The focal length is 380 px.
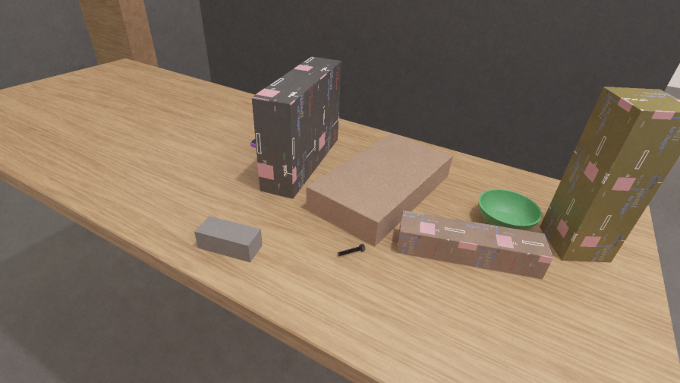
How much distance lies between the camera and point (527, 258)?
472 mm

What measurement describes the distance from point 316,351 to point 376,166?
1.016 feet

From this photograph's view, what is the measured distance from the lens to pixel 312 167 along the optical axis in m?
0.66

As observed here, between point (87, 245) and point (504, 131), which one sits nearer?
point (504, 131)

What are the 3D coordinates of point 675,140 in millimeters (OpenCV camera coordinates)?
(364, -55, 411)

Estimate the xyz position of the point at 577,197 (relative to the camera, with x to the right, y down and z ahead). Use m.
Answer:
(0.305, 0.007, 0.488)

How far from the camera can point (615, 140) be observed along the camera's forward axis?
42.5 cm

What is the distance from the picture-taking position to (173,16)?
2.40 meters

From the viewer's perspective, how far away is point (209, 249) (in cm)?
49.7

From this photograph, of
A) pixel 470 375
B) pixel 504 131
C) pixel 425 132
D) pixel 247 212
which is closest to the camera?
pixel 470 375

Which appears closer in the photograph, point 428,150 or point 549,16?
point 428,150

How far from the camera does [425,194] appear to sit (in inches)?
24.15

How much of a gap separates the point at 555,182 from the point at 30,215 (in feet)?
7.10

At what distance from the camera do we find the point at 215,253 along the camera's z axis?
0.50 metres

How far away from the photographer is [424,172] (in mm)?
604

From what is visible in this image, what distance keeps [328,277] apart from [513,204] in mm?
321

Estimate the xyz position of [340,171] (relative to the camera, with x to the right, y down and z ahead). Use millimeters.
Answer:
(1, -31, 594)

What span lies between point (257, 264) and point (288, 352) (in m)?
0.92

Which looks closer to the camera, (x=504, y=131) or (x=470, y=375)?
(x=470, y=375)

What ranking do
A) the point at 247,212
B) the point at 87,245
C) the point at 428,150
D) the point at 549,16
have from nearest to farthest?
the point at 247,212
the point at 428,150
the point at 549,16
the point at 87,245

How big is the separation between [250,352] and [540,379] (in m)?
1.09

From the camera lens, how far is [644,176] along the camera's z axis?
43.7cm

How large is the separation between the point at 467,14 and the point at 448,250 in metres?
0.69
